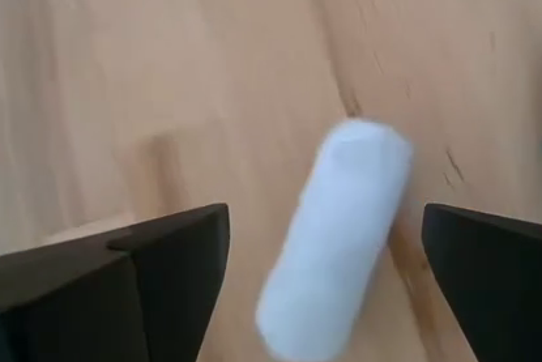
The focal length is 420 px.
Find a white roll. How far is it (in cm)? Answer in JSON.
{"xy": [334, 239], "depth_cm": 14.9}
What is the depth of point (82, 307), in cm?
4.9
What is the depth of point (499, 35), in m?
0.157
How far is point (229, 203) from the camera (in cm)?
16.4
